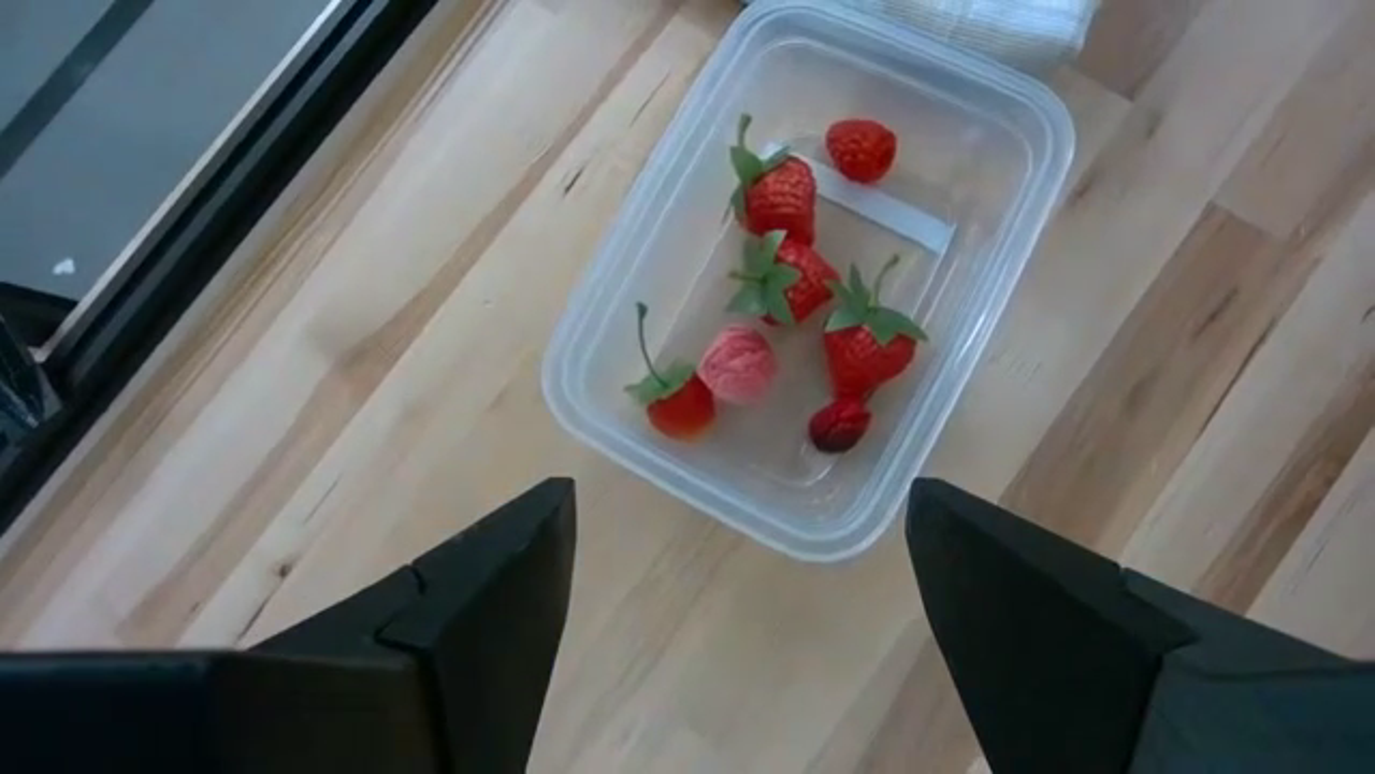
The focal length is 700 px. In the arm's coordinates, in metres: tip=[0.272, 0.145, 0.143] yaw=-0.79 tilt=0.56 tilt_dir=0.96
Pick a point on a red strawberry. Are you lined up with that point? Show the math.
Red strawberry: pixel (862, 140)
Going straight down, the gripper lands at: (766, 522)
Offset right in the image ≈ 0.040 m
Offset up in the image ≈ 0.142 m
Image right, in the arm's axes = (cos(yaw), sin(yaw)) = (cos(-0.79), sin(-0.79)) = (0.704, -0.710)
Image up, in the arm's axes = (-sin(yaw), cos(yaw)) = (0.710, 0.704)
Move = offset right * image right + offset up * image up = 0.040 * (0.704, -0.710) + 0.142 * (0.710, 0.704) = (0.129, 0.072) m
New position = tip + move = (0.272, 0.145) + (0.129, 0.072) = (0.401, 0.217) m
Distance to move = sqrt(0.129^2 + 0.072^2) = 0.148 m
Lined up (within 0.02 m)? 0.148 >= 0.02, so no
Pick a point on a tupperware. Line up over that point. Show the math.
Tupperware: pixel (967, 153)
Going straight down, the gripper lands at: (766, 522)
Offset right in the image ≈ 0.083 m
Offset up in the image ≈ 0.145 m
Image right, in the arm's axes = (cos(yaw), sin(yaw)) = (cos(-0.79), sin(-0.79)) = (0.704, -0.710)
Image up, in the arm's axes = (-sin(yaw), cos(yaw)) = (0.710, 0.704)
Move = offset right * image right + offset up * image up = 0.083 * (0.704, -0.710) + 0.145 * (0.710, 0.704) = (0.161, 0.043) m
New position = tip + move = (0.272, 0.145) + (0.161, 0.043) = (0.433, 0.188) m
Distance to move = sqrt(0.161^2 + 0.043^2) = 0.167 m
Already lined up (within 0.02 m)? 0.167 >= 0.02, so no
